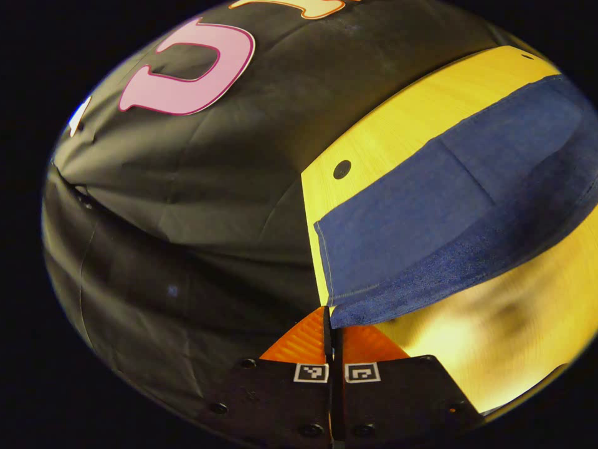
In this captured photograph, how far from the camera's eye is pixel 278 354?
7.7 centimetres

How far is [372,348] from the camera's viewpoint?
76mm

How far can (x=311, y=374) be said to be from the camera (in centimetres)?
5.5

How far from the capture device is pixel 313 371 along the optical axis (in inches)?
2.28
